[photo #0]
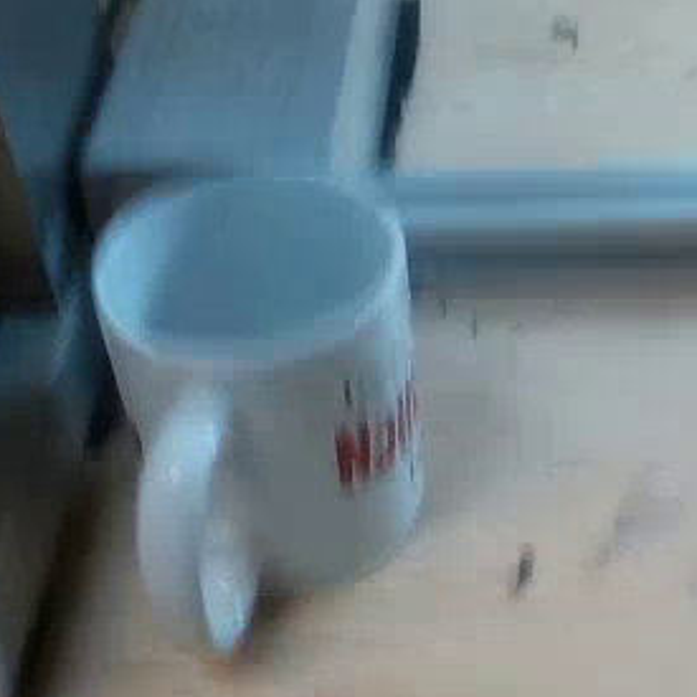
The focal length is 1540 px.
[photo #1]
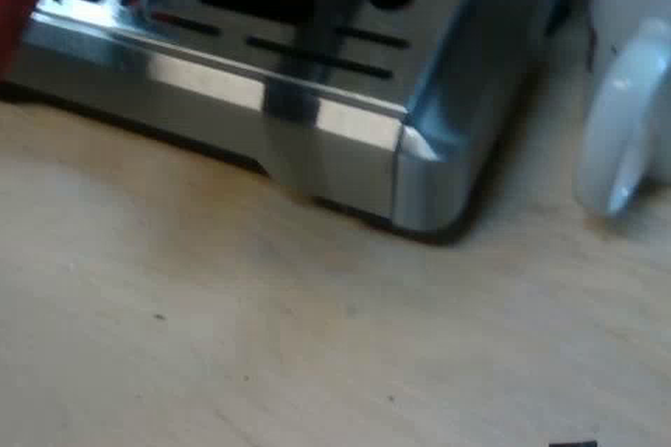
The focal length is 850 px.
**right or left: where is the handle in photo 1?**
right

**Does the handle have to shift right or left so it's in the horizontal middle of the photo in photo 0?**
right

